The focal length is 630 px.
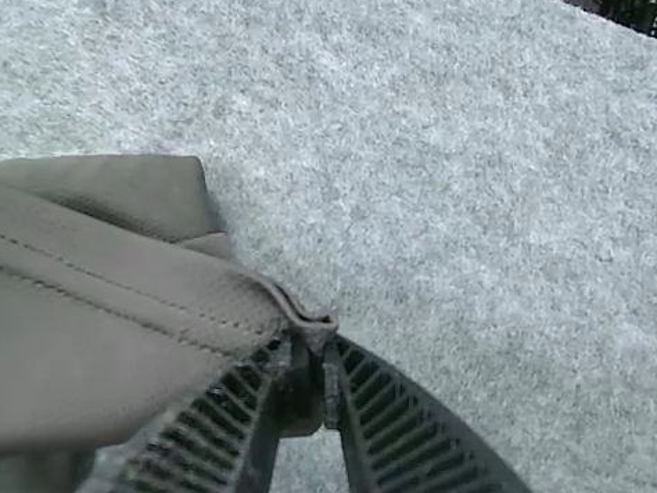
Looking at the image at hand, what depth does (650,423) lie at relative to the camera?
0.179 m

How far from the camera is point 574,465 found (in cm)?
17.5

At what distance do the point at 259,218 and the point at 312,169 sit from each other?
0.077ft

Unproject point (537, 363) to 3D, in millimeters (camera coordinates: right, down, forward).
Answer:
(62, 35, 184)

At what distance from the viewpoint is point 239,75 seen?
0.218 m

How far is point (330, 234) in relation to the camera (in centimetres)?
19.8

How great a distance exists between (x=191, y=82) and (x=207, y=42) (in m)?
0.016

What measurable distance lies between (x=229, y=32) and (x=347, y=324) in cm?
11.1

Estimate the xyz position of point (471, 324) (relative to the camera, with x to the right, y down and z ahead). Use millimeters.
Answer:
(43, 24, 188)

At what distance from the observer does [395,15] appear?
22.3cm

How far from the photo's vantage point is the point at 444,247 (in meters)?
0.197

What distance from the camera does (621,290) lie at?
0.628 ft

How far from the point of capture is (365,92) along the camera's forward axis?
21.4cm

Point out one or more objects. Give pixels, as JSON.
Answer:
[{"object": "olive shirt", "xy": [71, 328]}]

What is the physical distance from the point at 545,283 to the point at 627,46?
0.093 metres
